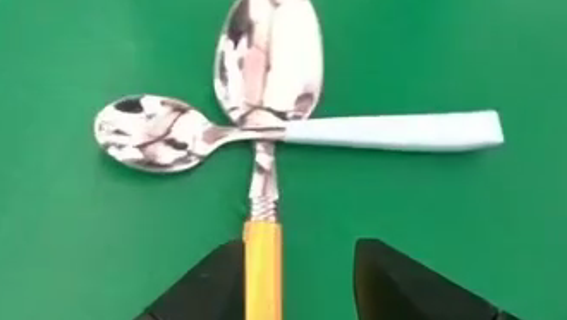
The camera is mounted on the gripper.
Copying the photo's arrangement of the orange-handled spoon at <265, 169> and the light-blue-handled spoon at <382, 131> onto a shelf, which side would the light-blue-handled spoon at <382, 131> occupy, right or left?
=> right
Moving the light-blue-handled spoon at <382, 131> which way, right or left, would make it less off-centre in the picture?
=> left
